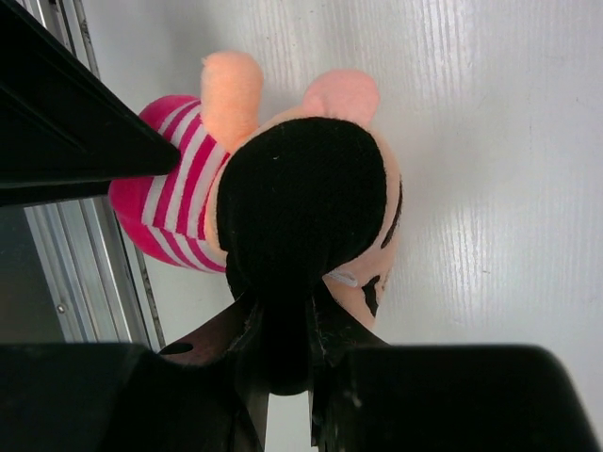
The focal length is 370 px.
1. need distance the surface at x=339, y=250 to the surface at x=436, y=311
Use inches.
Close to 7 inches.
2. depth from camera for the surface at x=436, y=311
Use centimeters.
The surface at x=436, y=311 sits about 27 centimeters away.
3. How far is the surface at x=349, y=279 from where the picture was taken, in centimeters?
The surface at x=349, y=279 sits about 15 centimeters away.
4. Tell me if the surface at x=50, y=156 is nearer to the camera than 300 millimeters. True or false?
True.
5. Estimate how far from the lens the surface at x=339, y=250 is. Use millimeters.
Looks like 116 millimeters.
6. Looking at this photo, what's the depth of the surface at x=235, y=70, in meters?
Somewhere near 0.16 meters.
